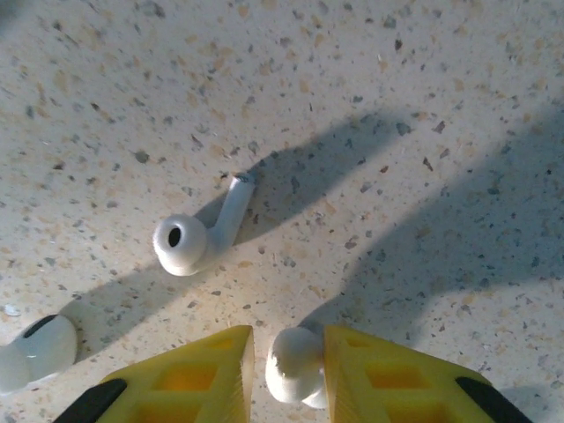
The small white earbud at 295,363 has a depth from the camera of 0.095 meters.
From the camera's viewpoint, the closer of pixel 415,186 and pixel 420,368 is pixel 420,368.
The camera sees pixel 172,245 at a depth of 0.079 meters.
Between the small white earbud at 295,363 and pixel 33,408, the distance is 0.087 meters.
